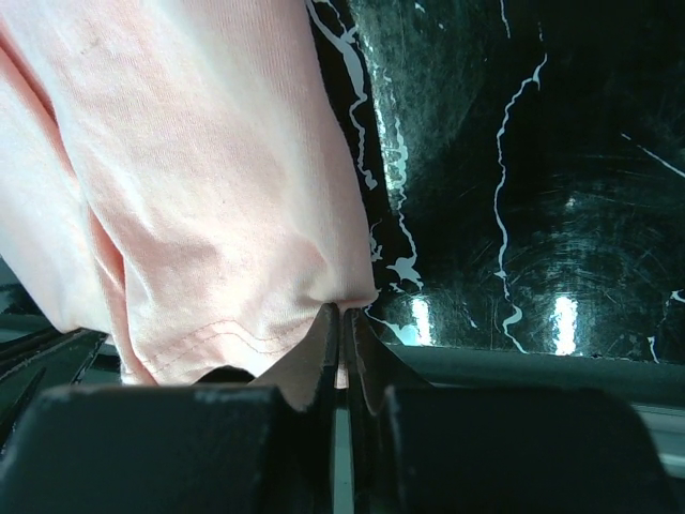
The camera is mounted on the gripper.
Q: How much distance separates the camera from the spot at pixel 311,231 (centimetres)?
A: approx. 12.4 cm
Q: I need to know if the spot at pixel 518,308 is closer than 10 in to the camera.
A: yes
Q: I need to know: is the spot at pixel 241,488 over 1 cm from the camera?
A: yes
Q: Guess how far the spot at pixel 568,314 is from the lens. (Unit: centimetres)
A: approx. 12.1 cm
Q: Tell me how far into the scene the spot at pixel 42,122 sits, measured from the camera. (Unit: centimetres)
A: approx. 15.0 cm
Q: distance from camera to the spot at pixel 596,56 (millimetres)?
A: approx. 84 mm
